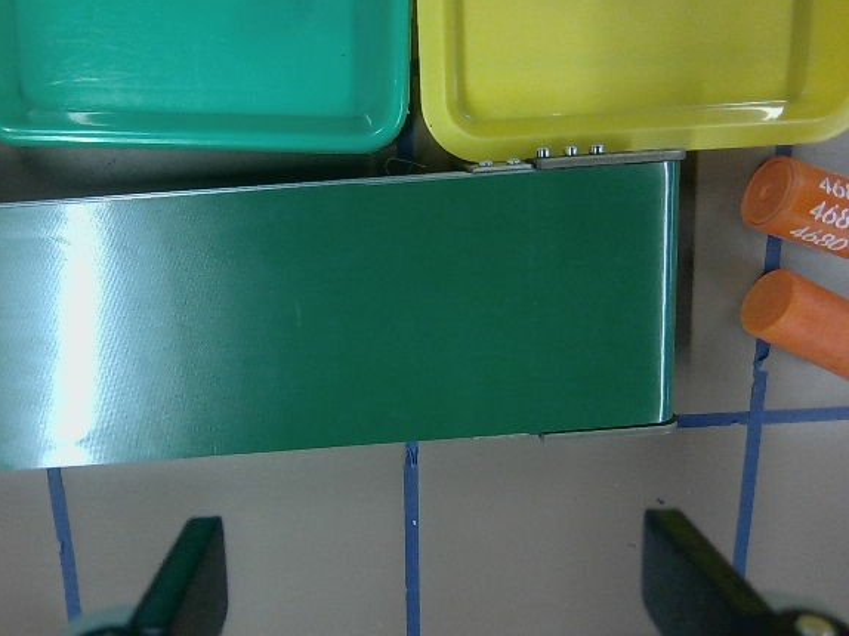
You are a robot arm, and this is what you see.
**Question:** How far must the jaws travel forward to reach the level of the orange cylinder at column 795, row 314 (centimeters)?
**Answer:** 26.1 centimeters

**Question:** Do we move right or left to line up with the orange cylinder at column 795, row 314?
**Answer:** Right

